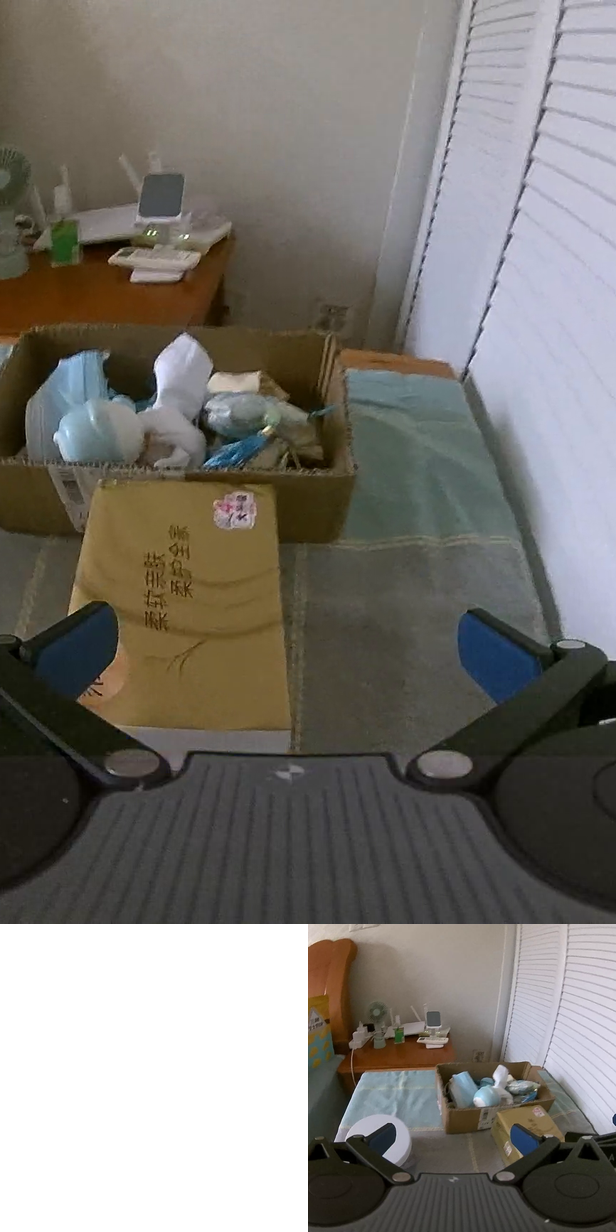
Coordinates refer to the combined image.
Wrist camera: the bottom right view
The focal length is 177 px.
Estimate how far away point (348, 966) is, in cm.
60.3
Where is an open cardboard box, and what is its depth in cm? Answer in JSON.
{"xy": [467, 1121], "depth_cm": 29.8}
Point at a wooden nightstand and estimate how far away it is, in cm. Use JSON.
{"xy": [398, 1057], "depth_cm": 67.7}
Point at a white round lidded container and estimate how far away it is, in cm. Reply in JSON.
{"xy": [400, 1142], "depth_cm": 21.9}
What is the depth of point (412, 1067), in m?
0.629
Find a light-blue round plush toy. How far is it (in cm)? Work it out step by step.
Location: (485, 1097)
Endpoints: (472, 1101), (497, 1093)
Apparent span = √((497 − 472)² + (1101 − 1093)²) = 26 px
Actual span ≈ 4.5 cm
Depth = focal length × actual span / apparent span = 177 × 4.5 / 26 = 30.6 cm
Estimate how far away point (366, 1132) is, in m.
0.224
